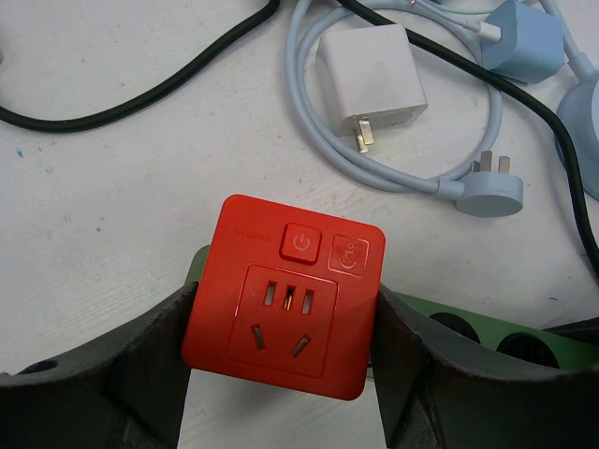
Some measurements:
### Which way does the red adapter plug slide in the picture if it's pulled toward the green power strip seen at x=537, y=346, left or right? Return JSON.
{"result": "right"}

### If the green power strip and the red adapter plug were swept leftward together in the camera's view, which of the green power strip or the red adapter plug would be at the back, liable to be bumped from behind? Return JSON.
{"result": "the green power strip"}

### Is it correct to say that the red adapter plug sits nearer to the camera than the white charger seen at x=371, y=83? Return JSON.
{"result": "yes"}

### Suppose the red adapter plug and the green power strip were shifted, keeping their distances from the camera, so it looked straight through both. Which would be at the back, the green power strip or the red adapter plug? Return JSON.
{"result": "the green power strip"}

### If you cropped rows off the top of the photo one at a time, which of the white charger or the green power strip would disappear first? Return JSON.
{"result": "the white charger"}

